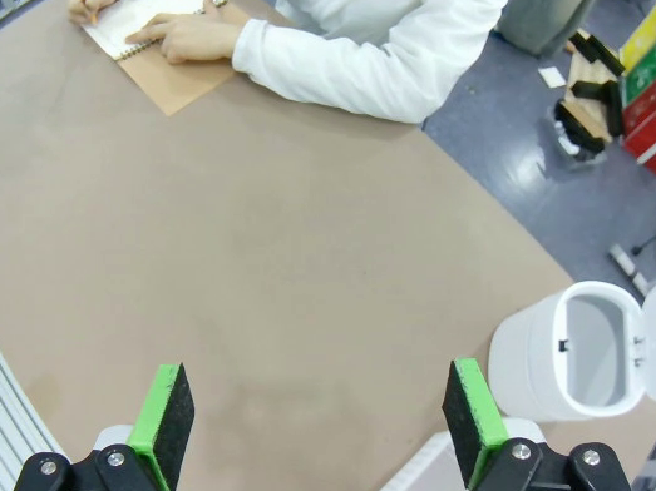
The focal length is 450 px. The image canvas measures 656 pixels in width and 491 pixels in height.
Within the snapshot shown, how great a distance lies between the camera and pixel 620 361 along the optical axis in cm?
41.1

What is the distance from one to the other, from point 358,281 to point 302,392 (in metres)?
0.139

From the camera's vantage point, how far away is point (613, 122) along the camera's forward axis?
182.5 cm

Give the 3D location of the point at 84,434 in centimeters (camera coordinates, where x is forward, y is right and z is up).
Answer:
(41.0, -25.9, -20.2)

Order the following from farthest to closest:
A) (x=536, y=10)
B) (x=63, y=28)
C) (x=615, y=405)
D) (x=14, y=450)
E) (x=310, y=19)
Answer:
(x=536, y=10)
(x=310, y=19)
(x=63, y=28)
(x=14, y=450)
(x=615, y=405)

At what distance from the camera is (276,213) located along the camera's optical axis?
1.737 feet

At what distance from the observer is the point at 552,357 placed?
37.1 centimetres

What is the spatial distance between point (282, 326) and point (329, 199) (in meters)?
0.162

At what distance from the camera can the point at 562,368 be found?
36.9 cm

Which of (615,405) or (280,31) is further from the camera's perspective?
(280,31)

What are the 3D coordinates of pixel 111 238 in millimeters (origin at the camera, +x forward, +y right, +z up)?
(490, -252, 8)

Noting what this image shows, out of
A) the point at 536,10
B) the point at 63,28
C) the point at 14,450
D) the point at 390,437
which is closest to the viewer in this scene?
the point at 390,437

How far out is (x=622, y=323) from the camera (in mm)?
410

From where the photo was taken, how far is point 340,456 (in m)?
0.442

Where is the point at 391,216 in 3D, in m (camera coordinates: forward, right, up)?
(0.549, 0.078, 0.036)

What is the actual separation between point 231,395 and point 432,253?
0.927 feet

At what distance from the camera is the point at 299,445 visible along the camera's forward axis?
0.441 metres

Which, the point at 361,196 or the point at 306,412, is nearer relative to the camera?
the point at 306,412

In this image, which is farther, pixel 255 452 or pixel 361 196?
pixel 361 196

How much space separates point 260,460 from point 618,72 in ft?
8.468

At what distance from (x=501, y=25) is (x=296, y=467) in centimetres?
218.1

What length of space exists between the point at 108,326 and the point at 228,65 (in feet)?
1.262

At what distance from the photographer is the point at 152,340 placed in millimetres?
458
